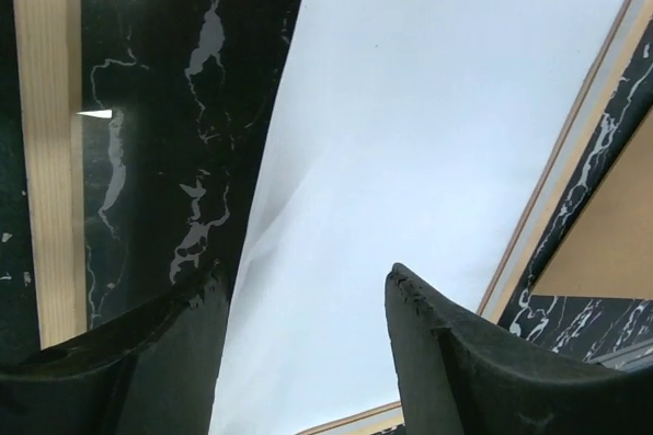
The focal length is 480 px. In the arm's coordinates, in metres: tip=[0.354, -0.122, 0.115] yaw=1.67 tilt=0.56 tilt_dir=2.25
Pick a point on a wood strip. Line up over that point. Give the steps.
Wood strip: at (53, 50)
Going straight down, the gripper lands at: (211, 146)
Gap right in the picture ≈ -0.055 m
Gap up in the picture ≈ 0.053 m
Picture right, in the arm's axes = (cos(yaw), sin(yaw)) = (cos(1.67), sin(1.67)) = (-0.099, 0.995)
Picture up, in the arm's axes = (-sin(yaw), cos(yaw)) = (-0.995, -0.099)
Move = gap right × picture right + gap up × picture up = -0.055 × (-0.099, 0.995) + 0.053 × (-0.995, -0.099) = (-0.047, -0.060) m
New position = tip + move = (0.354, -0.122) + (-0.047, -0.060) = (0.307, -0.182) m
Length of the move = √((-0.047)² + (-0.060)²) = 0.076 m
Lined up to begin with (within 0.02 m)? 0.076 ≥ 0.02, so no
